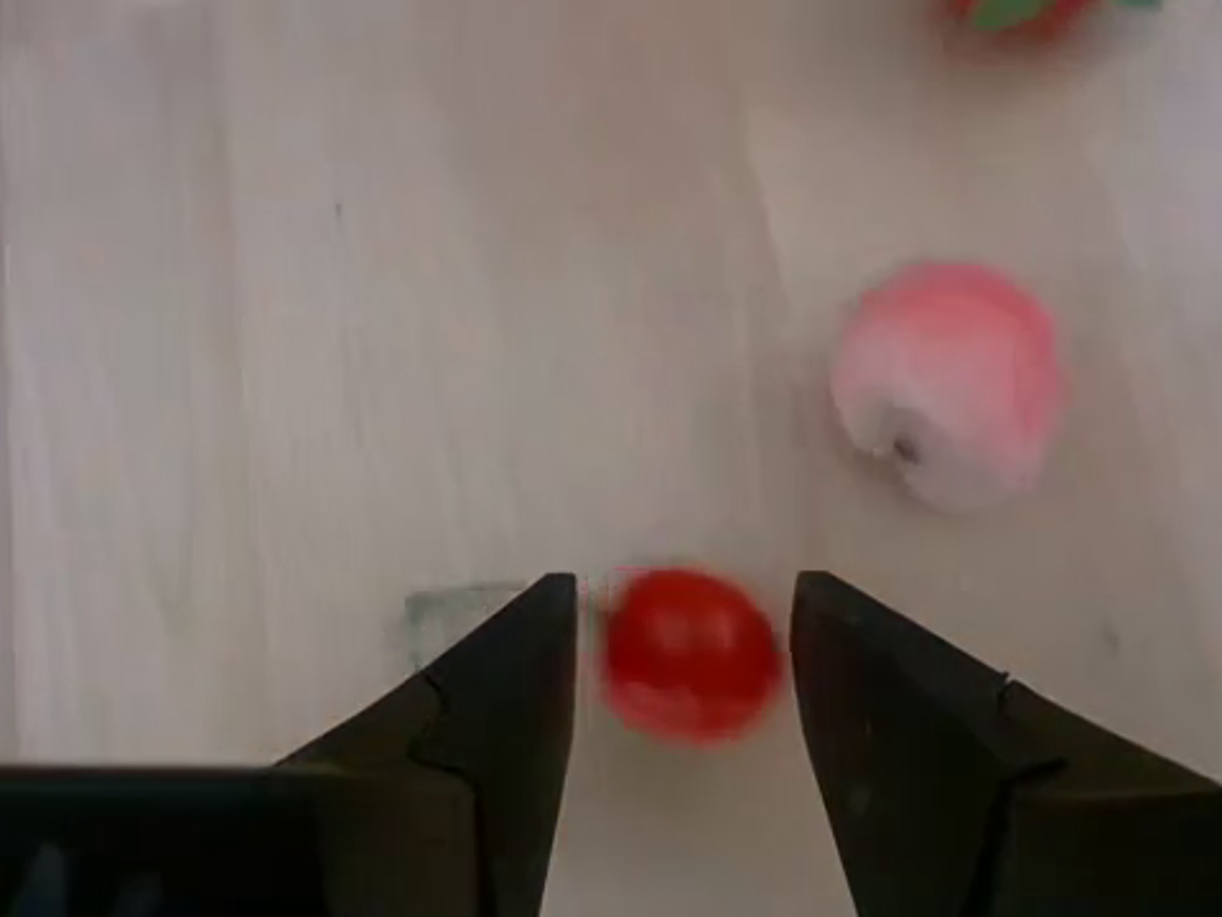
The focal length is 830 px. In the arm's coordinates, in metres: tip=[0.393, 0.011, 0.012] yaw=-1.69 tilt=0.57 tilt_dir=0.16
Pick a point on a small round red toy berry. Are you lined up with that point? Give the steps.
Small round red toy berry: at (691, 655)
Going straight down, the gripper lands at: (692, 611)
Gap right in the picture ≈ 0.001 m
Gap up in the picture ≈ -0.005 m
Picture right, in the arm's axes = (cos(yaw), sin(yaw)) = (cos(-1.69), sin(-1.69)) = (-0.119, -0.993)
Picture up, in the arm's axes = (-sin(yaw), cos(yaw)) = (0.993, -0.119)
Move = gap right · picture right + gap up · picture up = 0.001 · (-0.119, -0.993) + (-0.005) · (0.993, -0.119) = (-0.005, 0.000) m
Target = tip + move = (0.393, 0.011) + (-0.005, 0.000) = (0.388, 0.011) m
Length of the move = √((-0.005)² + 0.000²) = 0.005 m
Lined up (within 0.02 m)? 0.005 < 0.02, so yes
